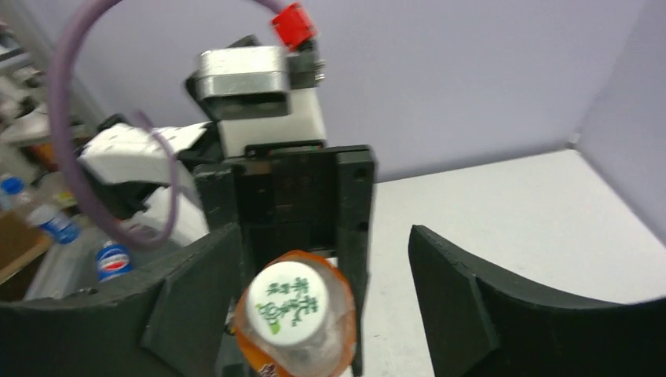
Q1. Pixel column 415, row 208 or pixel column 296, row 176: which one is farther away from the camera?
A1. pixel column 415, row 208

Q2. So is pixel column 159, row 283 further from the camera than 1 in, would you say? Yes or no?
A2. yes

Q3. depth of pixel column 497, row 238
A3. 28.0 in

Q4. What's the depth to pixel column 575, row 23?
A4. 24.4 in

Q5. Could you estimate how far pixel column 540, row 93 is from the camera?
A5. 28.7 in

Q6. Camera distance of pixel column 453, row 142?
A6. 31.4 in

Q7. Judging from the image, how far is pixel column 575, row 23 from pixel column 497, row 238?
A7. 16.9 in

